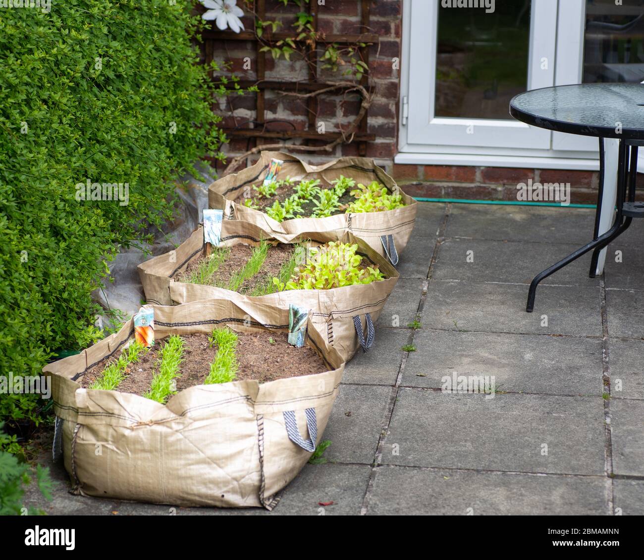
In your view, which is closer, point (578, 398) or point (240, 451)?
point (240, 451)

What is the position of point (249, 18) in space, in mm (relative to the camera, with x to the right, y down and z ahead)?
(-508, -1835, 5742)

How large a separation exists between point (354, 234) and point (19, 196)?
1.90 meters

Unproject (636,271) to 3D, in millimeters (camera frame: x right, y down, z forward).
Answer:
(1769, -46, 4613)

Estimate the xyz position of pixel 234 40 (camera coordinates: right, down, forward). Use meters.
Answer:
(-0.61, -1.68, 5.77)

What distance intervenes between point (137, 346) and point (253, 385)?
772mm

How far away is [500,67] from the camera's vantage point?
583 cm

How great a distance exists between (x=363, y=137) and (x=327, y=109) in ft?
1.10

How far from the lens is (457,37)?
19.0 ft

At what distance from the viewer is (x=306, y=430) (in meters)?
2.73

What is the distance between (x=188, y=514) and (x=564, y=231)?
3515 millimetres

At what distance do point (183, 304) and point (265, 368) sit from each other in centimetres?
49

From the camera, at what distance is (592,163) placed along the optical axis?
226 inches

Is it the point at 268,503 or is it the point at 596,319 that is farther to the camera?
the point at 596,319

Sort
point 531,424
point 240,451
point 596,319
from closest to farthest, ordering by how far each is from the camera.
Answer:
1. point 240,451
2. point 531,424
3. point 596,319

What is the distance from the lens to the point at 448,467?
2.86m

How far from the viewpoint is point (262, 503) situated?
265cm

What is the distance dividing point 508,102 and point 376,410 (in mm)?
3425

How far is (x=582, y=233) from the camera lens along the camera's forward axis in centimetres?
525

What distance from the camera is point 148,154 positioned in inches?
153

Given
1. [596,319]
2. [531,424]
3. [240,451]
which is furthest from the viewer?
[596,319]

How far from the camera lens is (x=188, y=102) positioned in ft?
14.9
